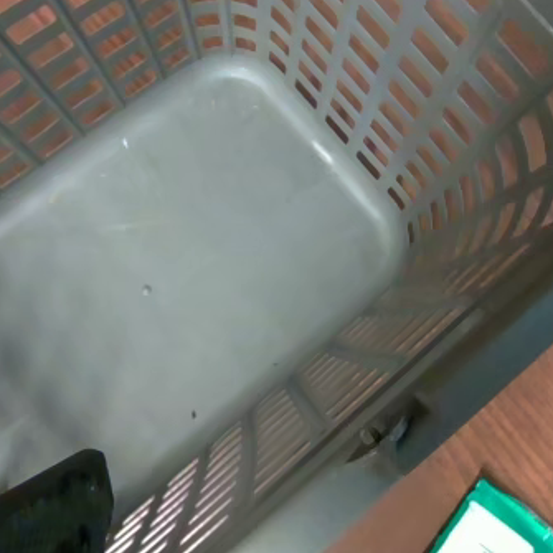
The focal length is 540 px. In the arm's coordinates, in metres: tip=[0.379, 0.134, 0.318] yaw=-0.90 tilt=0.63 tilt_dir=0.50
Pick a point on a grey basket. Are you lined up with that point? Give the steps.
Grey basket: at (155, 269)
Going straight down, the gripper lands at: (283, 401)
Offset right in the picture ≈ -0.099 m
Offset up in the picture ≈ 0.097 m
Picture right, in the arm's axes = (cos(yaw), sin(yaw)) = (cos(-0.90), sin(-0.90)) = (0.622, -0.783)
Picture up, in the arm's axes = (-sin(yaw), cos(yaw)) = (0.783, 0.622)
Move = offset right · picture right + offset up · picture up = -0.099 · (0.622, -0.783) + 0.097 · (0.783, 0.622) = (0.014, 0.138) m
New position = tip + move = (0.379, 0.134) + (0.014, 0.138) = (0.393, 0.272) m
Distance to move = √(0.014² + 0.138²) = 0.139 m
Lined up (within 0.02 m)? 0.139 ≥ 0.02, so no
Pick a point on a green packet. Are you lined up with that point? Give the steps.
Green packet: at (496, 547)
Going straight down, the gripper lands at: (283, 401)
Offset right in the picture ≈ 0.165 m
Offset up in the picture ≈ -0.108 m
Picture right, in the arm's axes = (cos(yaw), sin(yaw)) = (cos(-0.90), sin(-0.90)) = (0.622, -0.783)
Picture up, in the arm's axes = (-sin(yaw), cos(yaw)) = (0.783, 0.622)
Move = offset right · picture right + offset up · picture up = 0.165 · (0.622, -0.783) + (-0.108) · (0.783, 0.622) = (0.018, -0.196) m
New position = tip + move = (0.379, 0.134) + (0.018, -0.196) = (0.397, -0.062) m
Distance to move = √(0.018² + (-0.196)²) = 0.197 m
Lined up (within 0.02 m)? 0.197 ≥ 0.02, so no
